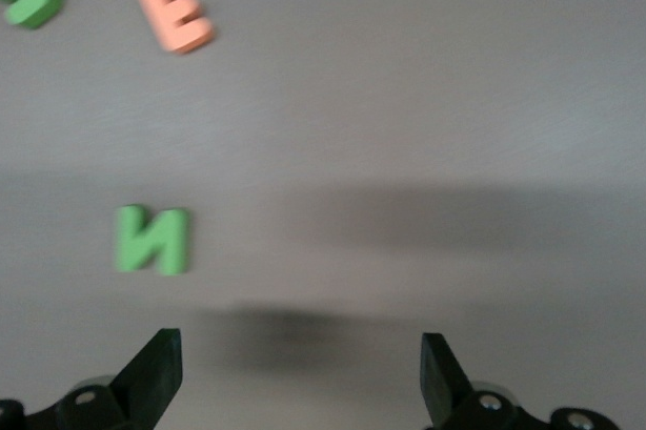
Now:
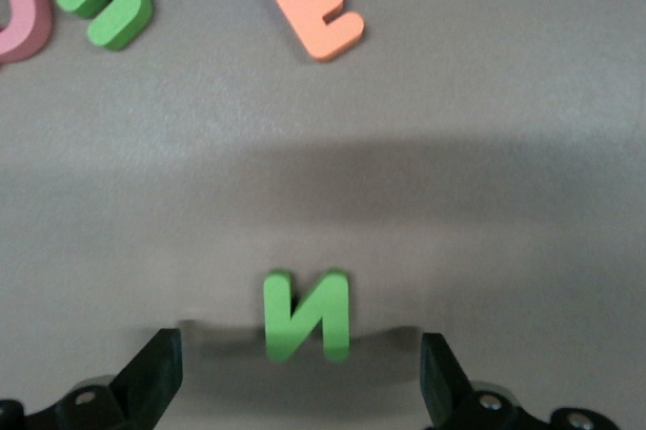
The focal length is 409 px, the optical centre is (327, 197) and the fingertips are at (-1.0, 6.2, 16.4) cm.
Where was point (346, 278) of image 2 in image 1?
[186, 213]
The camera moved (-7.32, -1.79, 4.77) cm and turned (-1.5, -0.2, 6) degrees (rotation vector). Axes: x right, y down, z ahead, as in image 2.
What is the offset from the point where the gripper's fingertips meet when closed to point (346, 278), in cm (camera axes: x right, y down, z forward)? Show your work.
Match in image 1: (186, 213)
Lens distortion: small
Without the rotation = (186, 213) rotated by (1.5, 0.2, -6) degrees = (190, 217)
Shift in x = 190 - 346 = -156 px
Pixels from centre = 190 - 327 = -137 px
Depth = (focal length × move right - pixels from centre × move ahead) / shift = (409 × (-7.32) - (-137) × 4.77) / (-156) = (-2993.88 - (-653.49)) / (-156) = -2340.39 / (-156) = 15.0 cm
Right of the camera = (x - centre x) × depth / focal length = (346 - 327) × 15.0 / 409 = 0.7 cm
Down from the camera = (y - centre y) × depth / focal length = (278 - 197) × 15.0 / 409 = 3.0 cm
From the fingertips = (right, down, depth) - fingertips = (0.7, 3.0, 15.0) - (-1.0, 6.2, 16.4) = (1.7, -3.2, -1.4) cm
Would the fingertips close on that exact spot? no
